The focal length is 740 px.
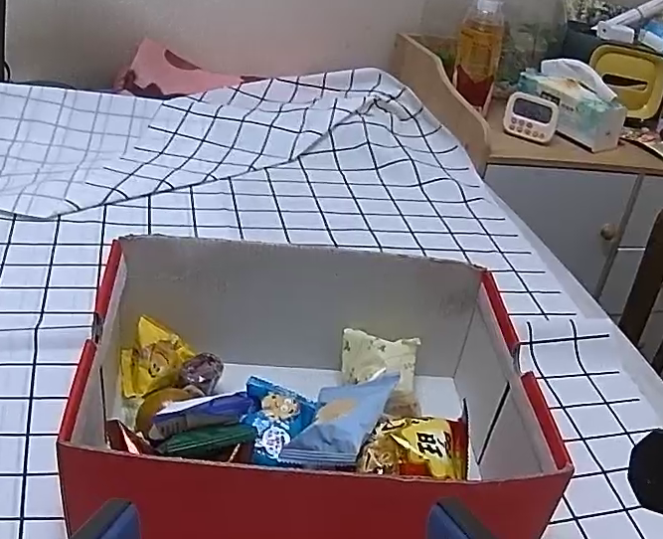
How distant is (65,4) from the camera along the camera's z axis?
1.044 metres

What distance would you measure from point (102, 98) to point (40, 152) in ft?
0.463

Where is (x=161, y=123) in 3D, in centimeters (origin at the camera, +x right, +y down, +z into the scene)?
(-22.2, -19.5, 95.6)

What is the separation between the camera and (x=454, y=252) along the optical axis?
807 millimetres

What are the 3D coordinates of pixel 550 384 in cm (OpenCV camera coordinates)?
(19.4, 9.8, 63.2)

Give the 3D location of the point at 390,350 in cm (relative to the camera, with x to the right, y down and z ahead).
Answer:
(4.4, 6.0, 55.2)

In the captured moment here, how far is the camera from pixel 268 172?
0.907 m

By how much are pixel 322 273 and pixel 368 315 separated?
0.053 m

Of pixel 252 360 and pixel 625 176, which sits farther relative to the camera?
pixel 625 176

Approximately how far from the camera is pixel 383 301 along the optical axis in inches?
22.57

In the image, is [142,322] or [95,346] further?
[142,322]

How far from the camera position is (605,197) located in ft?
3.616

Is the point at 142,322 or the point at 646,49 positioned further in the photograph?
the point at 646,49

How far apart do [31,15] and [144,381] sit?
76.7cm

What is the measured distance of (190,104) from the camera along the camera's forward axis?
997mm

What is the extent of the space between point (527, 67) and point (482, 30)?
0.178 metres

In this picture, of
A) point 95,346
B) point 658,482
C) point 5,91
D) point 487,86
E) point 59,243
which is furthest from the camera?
point 487,86

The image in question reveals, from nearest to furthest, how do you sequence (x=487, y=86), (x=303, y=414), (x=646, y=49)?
(x=303, y=414) → (x=487, y=86) → (x=646, y=49)

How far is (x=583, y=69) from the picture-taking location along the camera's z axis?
110.0cm

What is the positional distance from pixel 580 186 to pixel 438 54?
30.7 centimetres

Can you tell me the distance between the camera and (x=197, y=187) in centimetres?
85.0

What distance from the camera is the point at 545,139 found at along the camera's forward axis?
1070 mm

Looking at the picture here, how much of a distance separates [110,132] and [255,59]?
35.0cm
